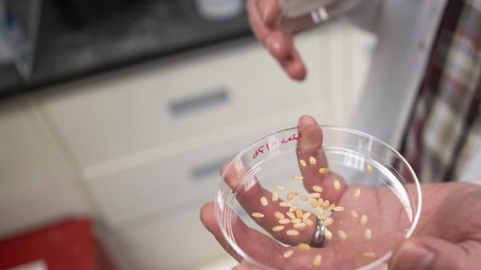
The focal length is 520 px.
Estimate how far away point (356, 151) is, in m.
0.26
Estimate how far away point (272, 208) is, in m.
0.23
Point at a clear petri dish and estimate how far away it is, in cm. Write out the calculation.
Location: (313, 197)
Opposite edges: (217, 212), (420, 203)
Apparent span = √((420 - 217)² + (212 - 203)²) = 203 px
Real span ≈ 9.3 cm
Distance from the camera = focal length · real span / apparent span = 520 · 9.3 / 203 = 23.8 cm
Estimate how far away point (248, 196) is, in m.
0.23
